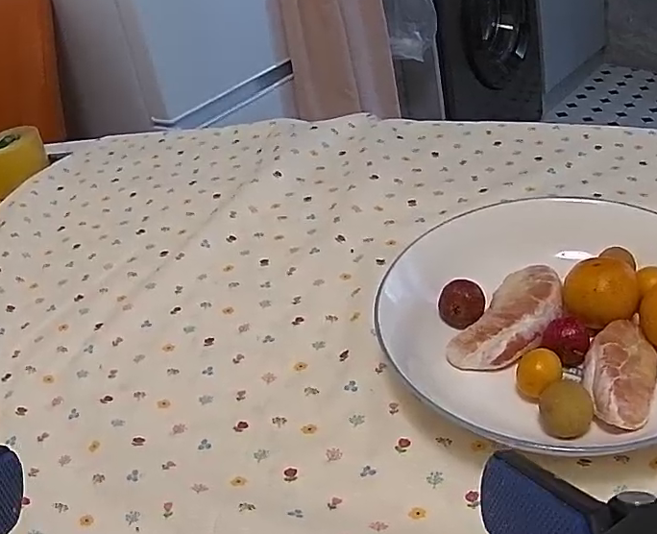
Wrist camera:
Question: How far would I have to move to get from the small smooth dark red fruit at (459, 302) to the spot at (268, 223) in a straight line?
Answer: 20.2 cm

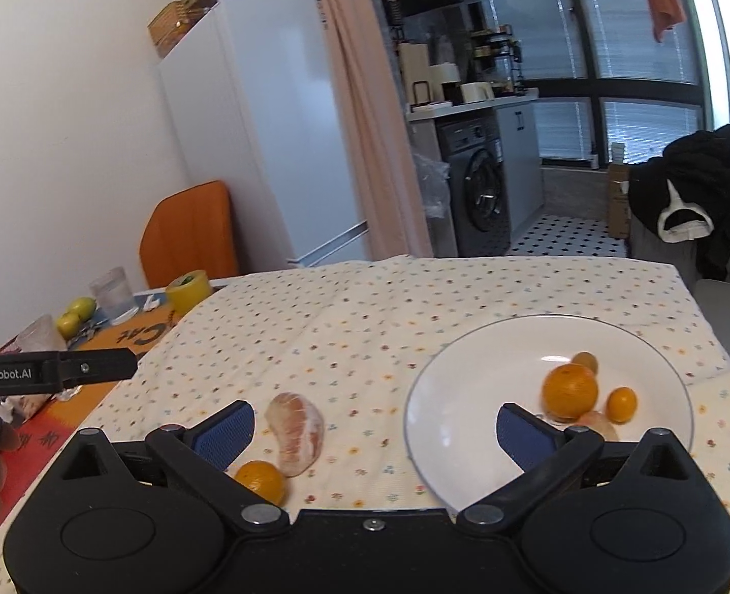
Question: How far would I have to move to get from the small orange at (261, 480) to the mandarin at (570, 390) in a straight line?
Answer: 22.5 cm

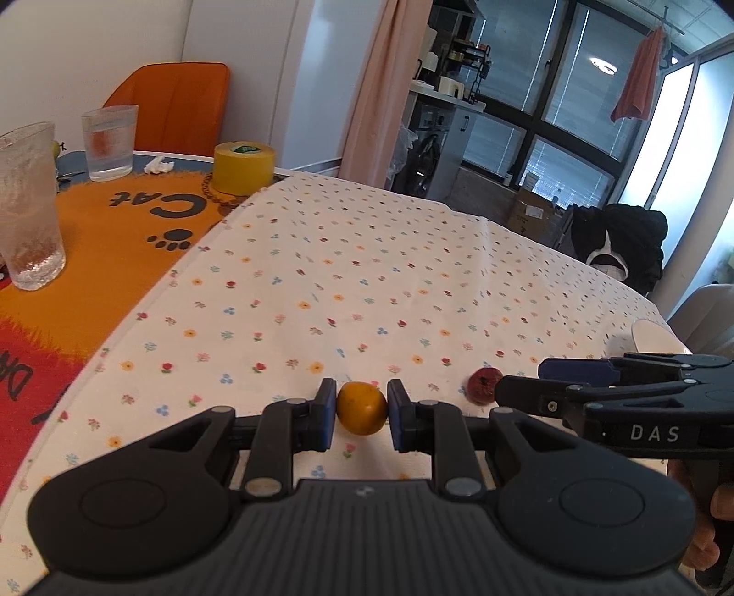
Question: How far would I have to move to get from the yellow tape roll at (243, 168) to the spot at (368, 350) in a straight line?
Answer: 27.3 cm

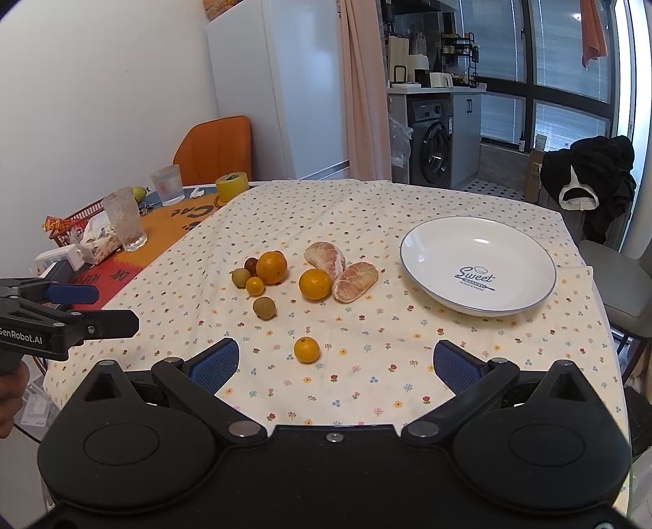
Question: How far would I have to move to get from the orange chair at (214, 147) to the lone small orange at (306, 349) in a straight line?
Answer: 125.4 cm

